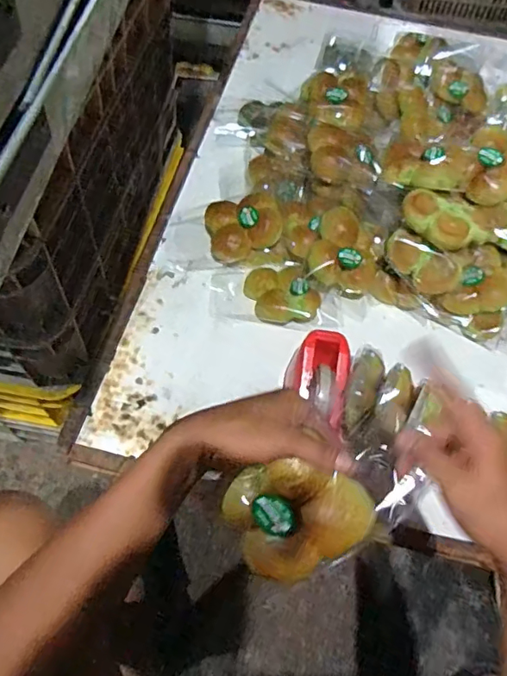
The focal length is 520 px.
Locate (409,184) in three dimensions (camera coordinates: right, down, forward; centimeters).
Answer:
(22.7, -22.3, 75.3)

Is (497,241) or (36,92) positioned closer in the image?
(36,92)

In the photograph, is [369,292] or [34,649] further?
[369,292]

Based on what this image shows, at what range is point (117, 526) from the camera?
378mm

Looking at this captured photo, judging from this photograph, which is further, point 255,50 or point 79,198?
point 255,50

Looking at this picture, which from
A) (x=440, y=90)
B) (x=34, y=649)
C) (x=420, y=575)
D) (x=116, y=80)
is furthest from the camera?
(x=440, y=90)

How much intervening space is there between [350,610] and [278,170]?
2.447ft

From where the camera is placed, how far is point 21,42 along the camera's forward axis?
32.0cm

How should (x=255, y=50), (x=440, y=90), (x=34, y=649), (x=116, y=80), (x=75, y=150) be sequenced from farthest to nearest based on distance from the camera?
(x=255, y=50), (x=440, y=90), (x=116, y=80), (x=75, y=150), (x=34, y=649)

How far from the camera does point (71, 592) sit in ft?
1.17

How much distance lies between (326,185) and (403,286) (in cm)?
19.6

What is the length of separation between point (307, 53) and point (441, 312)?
0.72 metres

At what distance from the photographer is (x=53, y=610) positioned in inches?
13.81

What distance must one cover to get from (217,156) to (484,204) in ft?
1.53

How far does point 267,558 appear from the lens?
43.3 centimetres

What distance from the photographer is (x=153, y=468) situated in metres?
0.39

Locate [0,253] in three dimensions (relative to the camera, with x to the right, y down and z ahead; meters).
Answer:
(-0.162, -0.054, 0.332)

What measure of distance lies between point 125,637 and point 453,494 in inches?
25.98

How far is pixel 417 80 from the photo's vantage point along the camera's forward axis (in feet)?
3.18

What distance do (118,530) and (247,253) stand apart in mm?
517

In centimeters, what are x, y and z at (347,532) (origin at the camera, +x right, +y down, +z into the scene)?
(7.6, 15.7, 41.8)

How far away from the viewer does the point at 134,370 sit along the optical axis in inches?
28.86

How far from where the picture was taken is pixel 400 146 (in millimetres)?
800
